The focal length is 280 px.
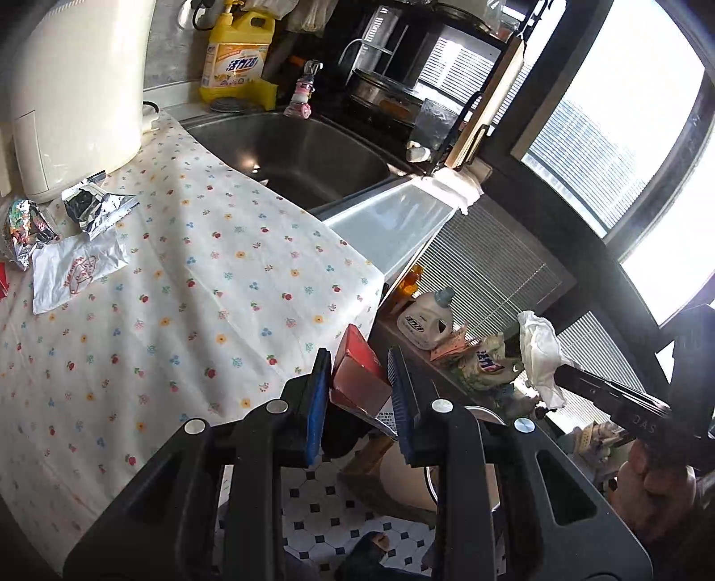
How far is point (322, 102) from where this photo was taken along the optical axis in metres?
0.511

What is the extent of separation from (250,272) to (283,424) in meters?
0.169

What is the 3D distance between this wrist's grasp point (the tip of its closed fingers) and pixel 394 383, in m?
0.032

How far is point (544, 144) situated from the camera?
502mm

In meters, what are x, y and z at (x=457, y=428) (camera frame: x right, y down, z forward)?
(0.027, 0.039, 0.064)

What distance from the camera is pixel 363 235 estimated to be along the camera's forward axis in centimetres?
31.6

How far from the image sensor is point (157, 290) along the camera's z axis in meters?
0.181

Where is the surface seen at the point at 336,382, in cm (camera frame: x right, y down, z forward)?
(-0.9, 4.0, 11.0)

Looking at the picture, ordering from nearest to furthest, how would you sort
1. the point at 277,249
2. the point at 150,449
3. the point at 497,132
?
the point at 150,449
the point at 277,249
the point at 497,132

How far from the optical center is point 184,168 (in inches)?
9.99

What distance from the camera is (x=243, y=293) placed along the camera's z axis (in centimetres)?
20.4

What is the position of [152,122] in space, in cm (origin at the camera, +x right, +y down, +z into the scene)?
(-34.0, -27.1, 29.8)

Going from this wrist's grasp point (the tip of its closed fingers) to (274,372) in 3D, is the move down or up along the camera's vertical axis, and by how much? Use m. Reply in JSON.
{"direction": "down", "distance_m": 0.026}

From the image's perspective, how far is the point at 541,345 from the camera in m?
0.189

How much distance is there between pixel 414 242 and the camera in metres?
0.346

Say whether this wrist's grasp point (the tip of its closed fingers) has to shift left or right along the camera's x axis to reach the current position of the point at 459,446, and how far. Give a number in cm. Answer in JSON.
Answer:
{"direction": "right", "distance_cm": 2.6}

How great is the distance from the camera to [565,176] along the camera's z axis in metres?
0.516

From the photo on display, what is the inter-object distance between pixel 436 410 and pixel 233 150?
1.950 feet

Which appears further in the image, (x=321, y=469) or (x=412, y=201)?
(x=321, y=469)

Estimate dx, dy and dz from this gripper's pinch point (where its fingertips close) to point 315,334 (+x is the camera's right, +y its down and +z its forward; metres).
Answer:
(-0.033, 0.003, 0.083)

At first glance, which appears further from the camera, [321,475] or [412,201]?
[321,475]

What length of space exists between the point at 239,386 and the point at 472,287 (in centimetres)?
81.3

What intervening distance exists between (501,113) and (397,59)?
0.322 metres

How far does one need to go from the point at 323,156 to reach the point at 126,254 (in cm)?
46.4

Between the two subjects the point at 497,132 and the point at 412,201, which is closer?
the point at 412,201

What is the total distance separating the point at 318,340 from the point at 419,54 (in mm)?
801

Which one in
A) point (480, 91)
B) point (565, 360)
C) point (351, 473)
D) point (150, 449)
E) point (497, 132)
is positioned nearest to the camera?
point (150, 449)
